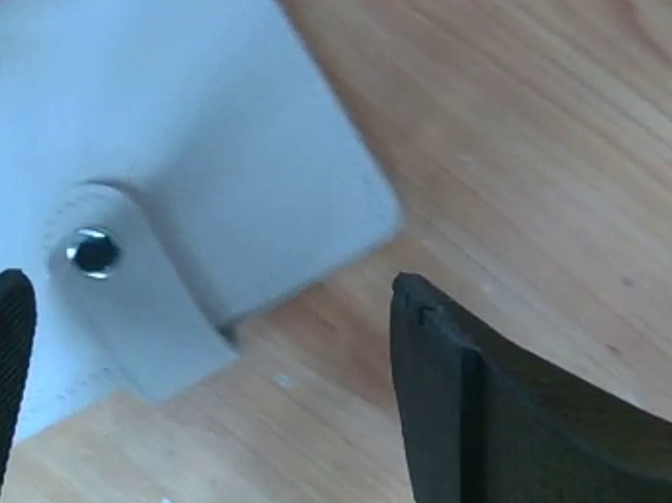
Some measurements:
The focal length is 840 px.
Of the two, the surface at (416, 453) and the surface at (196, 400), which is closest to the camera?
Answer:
The surface at (416, 453).
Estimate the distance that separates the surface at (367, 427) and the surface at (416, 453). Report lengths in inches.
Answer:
2.4 inches
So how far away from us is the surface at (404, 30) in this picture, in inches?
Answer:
Looks like 6.5 inches.
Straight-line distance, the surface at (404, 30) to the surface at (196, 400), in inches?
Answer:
Close to 3.5 inches.
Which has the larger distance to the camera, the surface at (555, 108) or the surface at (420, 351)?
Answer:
The farther one is the surface at (555, 108).
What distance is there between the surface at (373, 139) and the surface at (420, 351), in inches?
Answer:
I get 2.3 inches.
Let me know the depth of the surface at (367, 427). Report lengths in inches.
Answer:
The camera is 7.4 inches from the surface at (367, 427).
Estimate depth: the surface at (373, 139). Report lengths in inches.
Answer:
It's 6.7 inches away.
